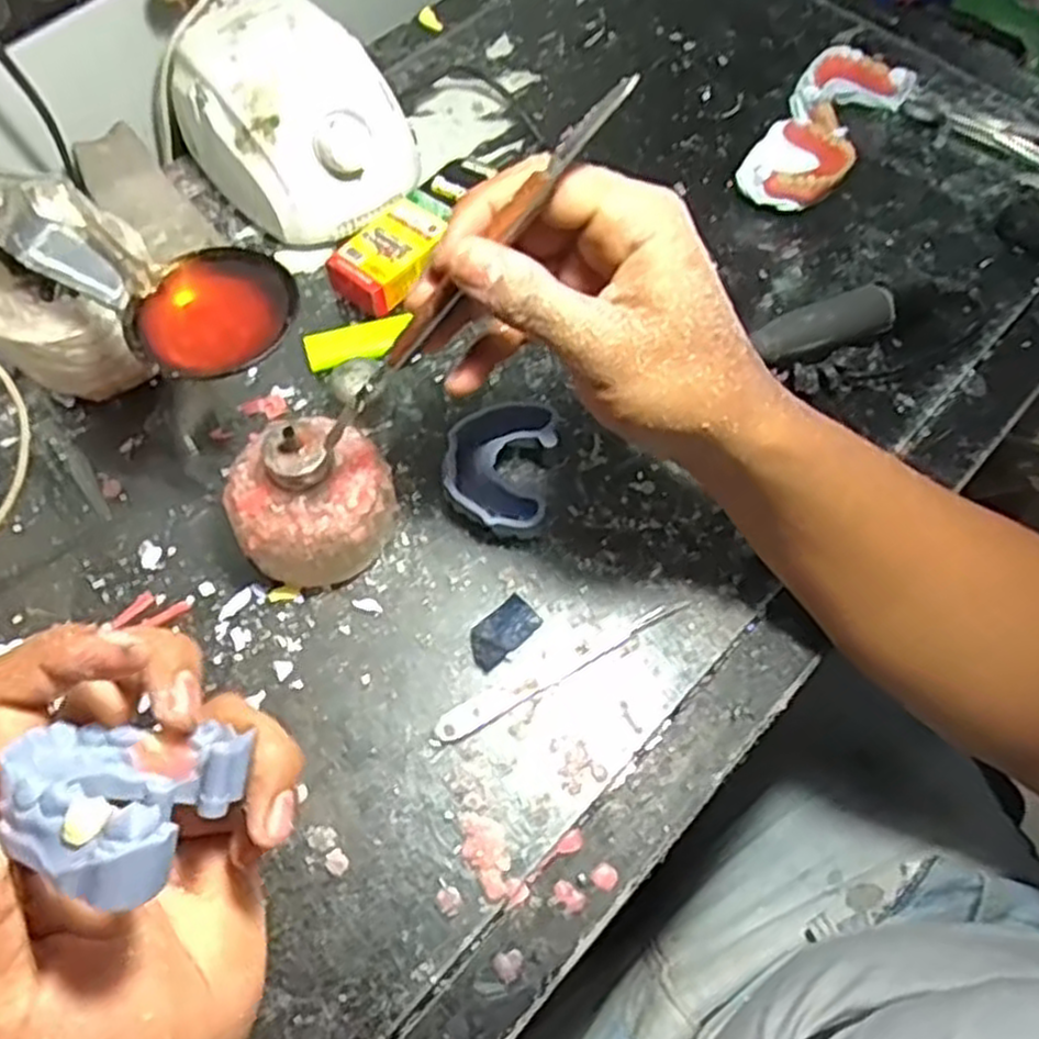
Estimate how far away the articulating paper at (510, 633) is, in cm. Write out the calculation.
Opposite edges: (473, 661), (534, 610)
True size ≈ 3.8 cm
Apparent size = √((534 − 473)² + (661 − 610)²) = 80 px
Focal length ≈ 850 px
Depth = focal length × true size / apparent size = 850 × 3.8 / 80 = 40.4 cm
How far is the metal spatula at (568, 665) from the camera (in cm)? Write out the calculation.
Opposite edges: (440, 743), (678, 602)
True size ≈ 13.0 cm
Apparent size = √((678 − 440)² + (743 − 602)²) = 277 px
Depth = focal length × true size / apparent size = 850 × 13.0 / 277 = 39.9 cm
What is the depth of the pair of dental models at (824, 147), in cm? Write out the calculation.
Opposite edges: (875, 58), (756, 206)
True size ≈ 12.2 cm
Apparent size = √((875 − 756)² + (206 − 58)²) = 190 px
Depth = focal length × true size / apparent size = 850 × 12.2 / 190 = 54.6 cm
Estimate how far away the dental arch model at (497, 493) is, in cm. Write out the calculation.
Opposite edges: (501, 404), (501, 538)
True size ≈ 6.8 cm
Apparent size = 538 − 404 = 134 px
Depth = focal length × true size / apparent size = 850 × 6.8 / 134 = 43.1 cm
